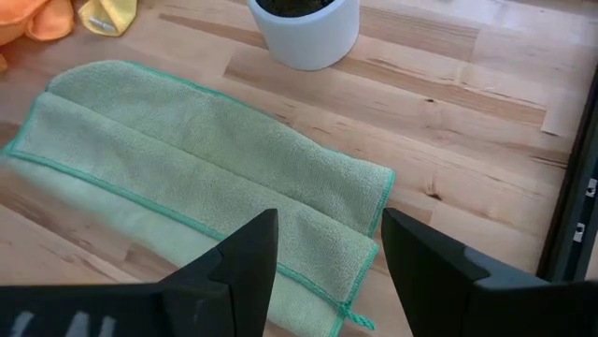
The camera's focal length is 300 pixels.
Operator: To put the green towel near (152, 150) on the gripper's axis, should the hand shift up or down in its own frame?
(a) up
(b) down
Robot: b
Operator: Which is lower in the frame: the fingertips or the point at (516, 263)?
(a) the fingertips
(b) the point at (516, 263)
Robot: b
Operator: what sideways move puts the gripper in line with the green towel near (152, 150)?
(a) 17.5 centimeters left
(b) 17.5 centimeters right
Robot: a
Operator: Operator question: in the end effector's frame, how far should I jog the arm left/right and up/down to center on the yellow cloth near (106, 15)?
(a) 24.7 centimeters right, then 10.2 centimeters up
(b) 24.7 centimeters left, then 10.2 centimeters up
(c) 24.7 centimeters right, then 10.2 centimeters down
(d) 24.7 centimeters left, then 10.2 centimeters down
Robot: b
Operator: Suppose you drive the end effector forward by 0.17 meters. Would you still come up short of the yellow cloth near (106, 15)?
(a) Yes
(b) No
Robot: a
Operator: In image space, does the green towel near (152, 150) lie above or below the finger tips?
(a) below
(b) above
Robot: b
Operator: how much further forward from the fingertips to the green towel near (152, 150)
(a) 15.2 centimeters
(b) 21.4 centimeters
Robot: b
